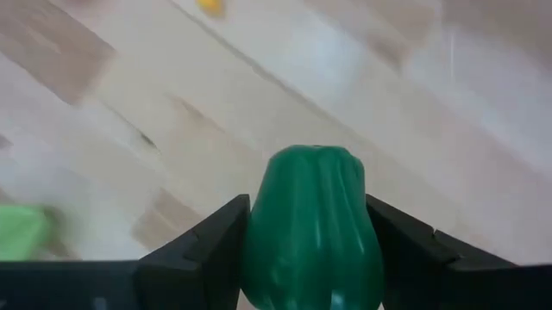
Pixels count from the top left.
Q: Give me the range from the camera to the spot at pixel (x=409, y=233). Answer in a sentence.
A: The estimated depth of the spot at pixel (x=409, y=233) from the camera is 7.2 centimetres.
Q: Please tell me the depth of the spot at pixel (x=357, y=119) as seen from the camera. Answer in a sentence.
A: The spot at pixel (x=357, y=119) lies at roughly 16.0 centimetres from the camera.
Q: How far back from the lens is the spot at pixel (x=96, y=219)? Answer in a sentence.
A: The spot at pixel (x=96, y=219) lies at roughly 17.5 centimetres from the camera.
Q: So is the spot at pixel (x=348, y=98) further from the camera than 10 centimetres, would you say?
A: Yes
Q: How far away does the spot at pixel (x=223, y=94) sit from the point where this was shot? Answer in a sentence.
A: Relative to the camera, the spot at pixel (x=223, y=94) sits at a depth of 16.4 centimetres.
